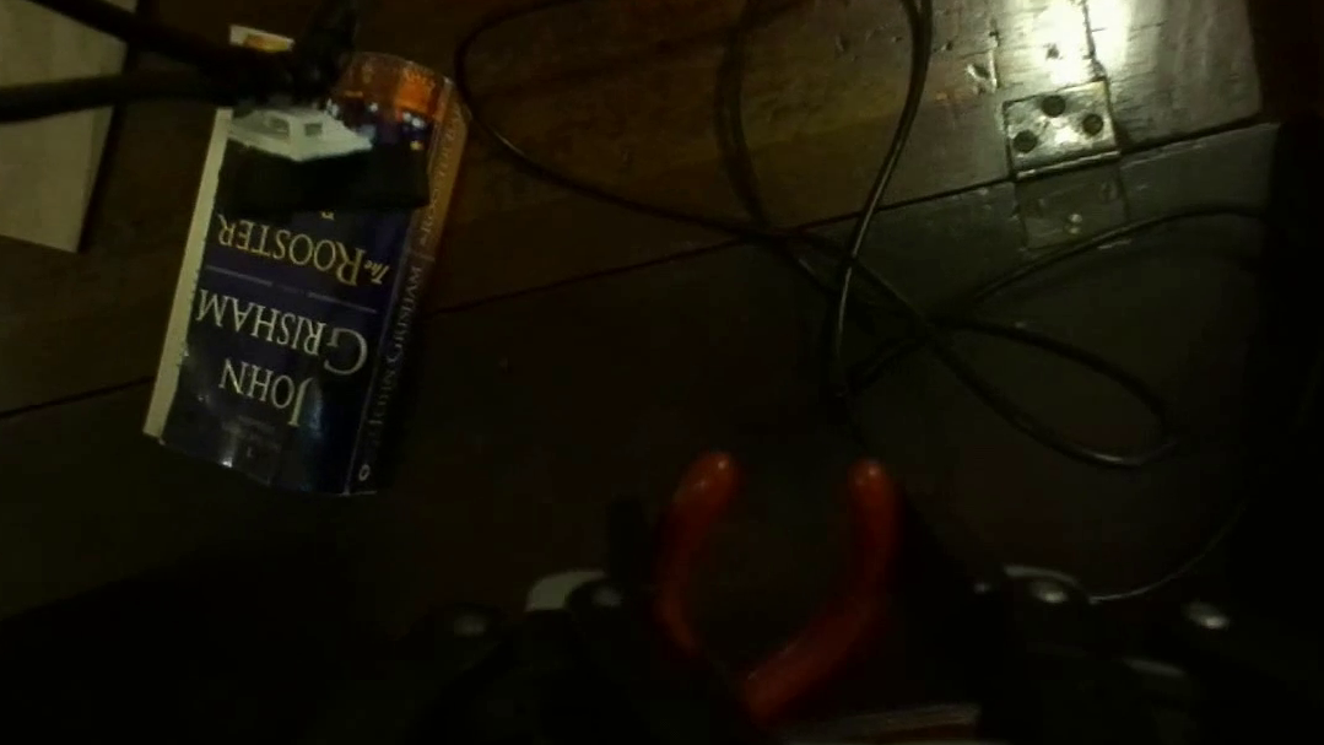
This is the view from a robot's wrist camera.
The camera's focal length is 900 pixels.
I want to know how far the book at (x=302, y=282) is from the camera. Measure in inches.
15.4in.
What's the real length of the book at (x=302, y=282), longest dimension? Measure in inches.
7.5in.
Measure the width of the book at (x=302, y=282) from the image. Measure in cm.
11.0cm.
